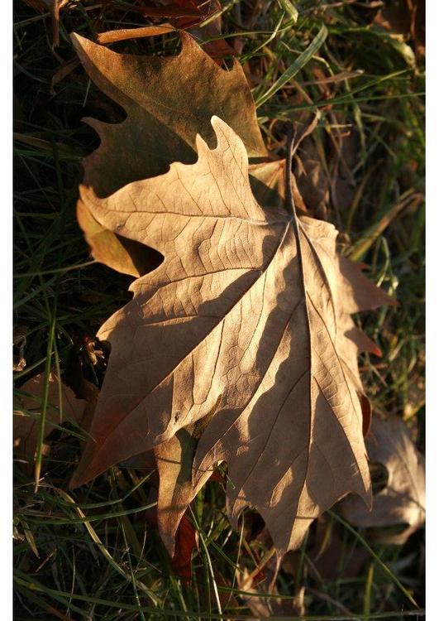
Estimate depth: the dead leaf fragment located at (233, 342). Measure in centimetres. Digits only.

39.4

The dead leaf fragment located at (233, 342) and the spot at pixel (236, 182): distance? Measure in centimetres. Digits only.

6.6

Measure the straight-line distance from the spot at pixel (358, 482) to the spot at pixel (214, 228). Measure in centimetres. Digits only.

13.0

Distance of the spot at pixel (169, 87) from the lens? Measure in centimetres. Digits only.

39.2

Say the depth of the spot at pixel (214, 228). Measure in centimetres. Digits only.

38.8

